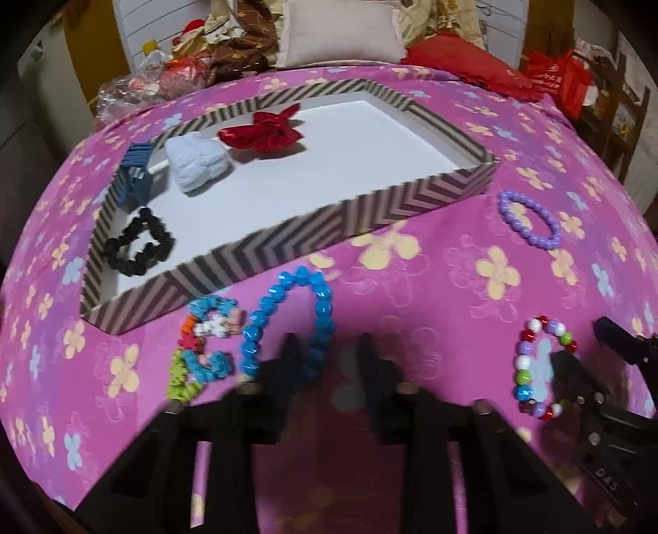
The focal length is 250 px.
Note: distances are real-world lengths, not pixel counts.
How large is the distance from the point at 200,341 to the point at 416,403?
11.4 cm

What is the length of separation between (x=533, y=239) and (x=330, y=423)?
0.646 ft

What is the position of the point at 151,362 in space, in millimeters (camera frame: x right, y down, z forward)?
(-112, 55, 124)

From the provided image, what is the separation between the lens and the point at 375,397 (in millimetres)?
79

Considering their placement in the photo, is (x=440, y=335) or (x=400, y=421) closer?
(x=400, y=421)

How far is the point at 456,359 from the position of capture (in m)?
0.120

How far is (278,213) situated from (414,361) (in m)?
0.134

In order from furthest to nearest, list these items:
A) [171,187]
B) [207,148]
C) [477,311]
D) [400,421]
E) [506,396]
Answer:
[171,187] → [207,148] → [477,311] → [506,396] → [400,421]

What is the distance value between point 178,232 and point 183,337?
0.095 meters

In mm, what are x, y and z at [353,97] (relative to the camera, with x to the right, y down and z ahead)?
(33, -243, 280)

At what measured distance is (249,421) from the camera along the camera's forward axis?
65mm

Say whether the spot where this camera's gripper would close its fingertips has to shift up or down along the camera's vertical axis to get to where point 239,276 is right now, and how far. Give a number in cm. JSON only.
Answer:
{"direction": "up", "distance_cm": 3.4}

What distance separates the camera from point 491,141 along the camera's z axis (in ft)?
0.794

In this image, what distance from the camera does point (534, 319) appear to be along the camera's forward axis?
0.389ft

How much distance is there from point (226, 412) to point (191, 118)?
451 millimetres

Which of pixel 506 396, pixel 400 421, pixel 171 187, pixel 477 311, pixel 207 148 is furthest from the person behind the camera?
pixel 171 187

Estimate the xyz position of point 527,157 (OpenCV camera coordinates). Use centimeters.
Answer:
(26.1, -15.5, 22.8)

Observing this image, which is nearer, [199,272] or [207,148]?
[199,272]

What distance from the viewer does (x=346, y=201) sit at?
129 mm

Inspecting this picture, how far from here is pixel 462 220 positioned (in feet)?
0.557

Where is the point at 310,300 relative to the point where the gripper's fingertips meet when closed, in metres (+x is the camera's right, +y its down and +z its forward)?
(-0.011, -0.021, 0.012)

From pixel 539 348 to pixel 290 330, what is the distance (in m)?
0.158

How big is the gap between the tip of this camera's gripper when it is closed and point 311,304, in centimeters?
2.4

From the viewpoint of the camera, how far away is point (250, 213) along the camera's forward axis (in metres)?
0.180

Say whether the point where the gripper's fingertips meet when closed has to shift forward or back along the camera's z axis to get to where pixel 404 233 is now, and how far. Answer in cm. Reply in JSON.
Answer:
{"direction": "forward", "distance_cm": 3.4}

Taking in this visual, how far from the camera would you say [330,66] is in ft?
1.839

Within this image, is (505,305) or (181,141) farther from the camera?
(181,141)
